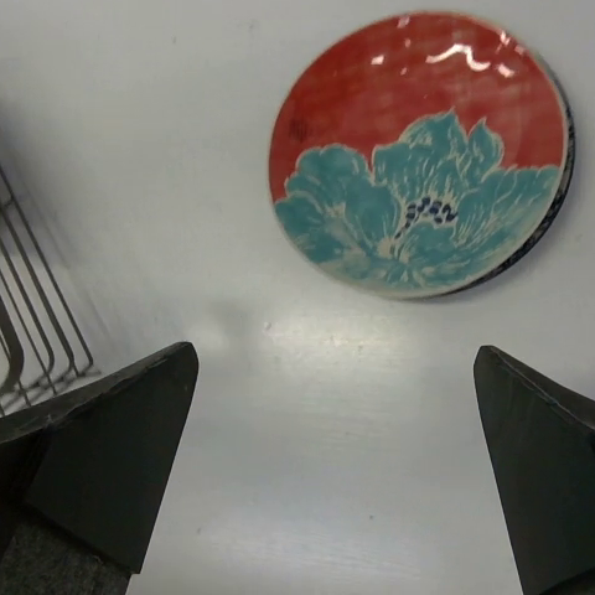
Operator: Could you tell me the width of the floral plate at <422, 154> in centimetres? Tell me briefly.
Robot: 21.8 cm
